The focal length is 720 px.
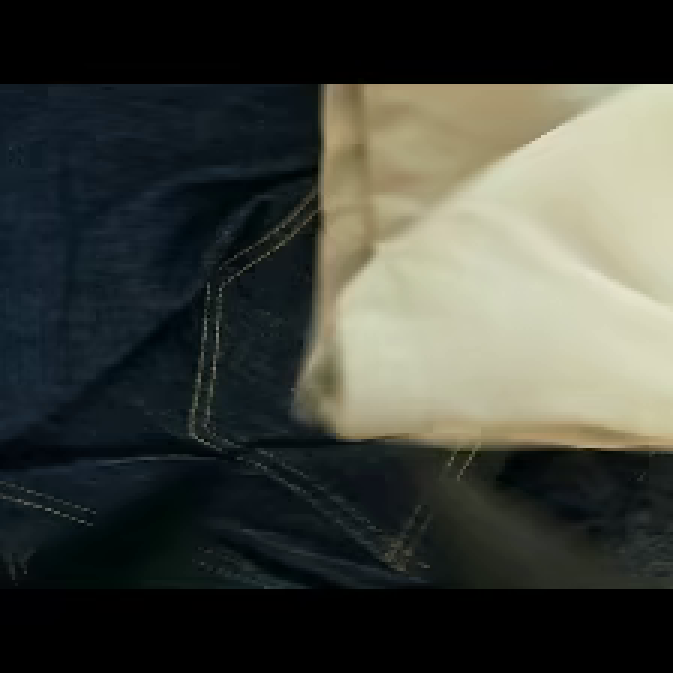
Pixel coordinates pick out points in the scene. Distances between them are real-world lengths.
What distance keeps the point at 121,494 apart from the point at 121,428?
2.9 cm

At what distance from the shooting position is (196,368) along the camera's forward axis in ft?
0.975

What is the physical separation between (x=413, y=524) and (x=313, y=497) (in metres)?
0.042

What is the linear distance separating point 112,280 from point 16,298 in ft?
0.134

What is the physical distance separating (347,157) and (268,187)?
3.2 cm

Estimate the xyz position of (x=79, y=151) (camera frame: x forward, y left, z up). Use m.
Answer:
(0.278, 0.090, 0.076)

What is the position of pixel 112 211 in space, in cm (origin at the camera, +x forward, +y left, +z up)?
(28.2, 7.9, 5.3)

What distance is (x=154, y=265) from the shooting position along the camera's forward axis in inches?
11.20

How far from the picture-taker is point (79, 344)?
0.292 metres

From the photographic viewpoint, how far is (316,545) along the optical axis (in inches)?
11.93

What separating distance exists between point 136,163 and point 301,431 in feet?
0.408

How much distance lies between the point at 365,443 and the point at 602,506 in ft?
0.322

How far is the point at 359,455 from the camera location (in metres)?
0.295

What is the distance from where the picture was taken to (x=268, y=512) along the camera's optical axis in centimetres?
30.3

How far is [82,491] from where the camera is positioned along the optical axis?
30.7 cm

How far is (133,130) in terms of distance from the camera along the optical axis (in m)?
0.275

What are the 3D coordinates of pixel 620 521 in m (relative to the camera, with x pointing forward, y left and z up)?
(0.290, -0.123, -0.070)

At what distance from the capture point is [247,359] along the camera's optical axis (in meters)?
0.295
